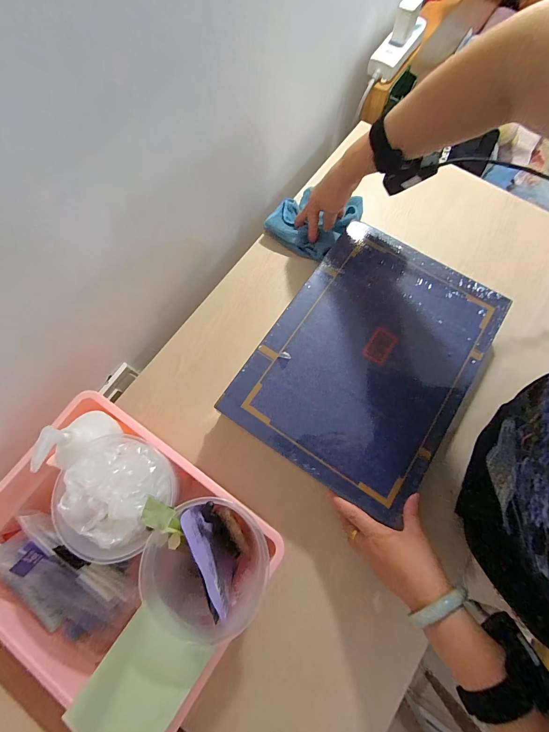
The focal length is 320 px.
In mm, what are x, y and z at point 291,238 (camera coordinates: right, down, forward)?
(31, -231, 575)

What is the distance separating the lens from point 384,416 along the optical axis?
0.431m

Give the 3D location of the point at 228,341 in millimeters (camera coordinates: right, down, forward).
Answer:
(-79, -42, 541)

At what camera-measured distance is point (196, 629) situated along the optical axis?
0.287m

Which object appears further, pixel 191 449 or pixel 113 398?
pixel 113 398

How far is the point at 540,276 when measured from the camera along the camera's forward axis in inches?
22.29

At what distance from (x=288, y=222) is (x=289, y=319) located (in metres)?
0.235

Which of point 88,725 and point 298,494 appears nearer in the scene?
point 88,725

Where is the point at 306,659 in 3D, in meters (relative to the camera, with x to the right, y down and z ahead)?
(0.043, 0.391, 0.423)

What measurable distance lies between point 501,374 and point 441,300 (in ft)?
0.560

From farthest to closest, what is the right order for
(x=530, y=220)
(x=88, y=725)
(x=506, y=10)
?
(x=506, y=10), (x=530, y=220), (x=88, y=725)

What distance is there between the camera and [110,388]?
54.3cm

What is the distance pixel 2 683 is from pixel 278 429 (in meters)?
0.394

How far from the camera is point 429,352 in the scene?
458 millimetres

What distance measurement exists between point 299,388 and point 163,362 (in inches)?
9.23

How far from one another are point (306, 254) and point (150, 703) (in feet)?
1.987

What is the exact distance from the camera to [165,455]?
36.9 cm

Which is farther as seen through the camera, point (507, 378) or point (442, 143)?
point (507, 378)

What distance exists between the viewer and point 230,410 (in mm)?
432

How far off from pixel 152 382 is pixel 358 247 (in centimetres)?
39.6

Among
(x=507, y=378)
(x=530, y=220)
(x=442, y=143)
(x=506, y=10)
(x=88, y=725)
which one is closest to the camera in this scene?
(x=88, y=725)

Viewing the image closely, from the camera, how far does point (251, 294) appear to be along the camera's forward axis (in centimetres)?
55.8

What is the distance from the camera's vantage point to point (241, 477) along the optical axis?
0.478 meters
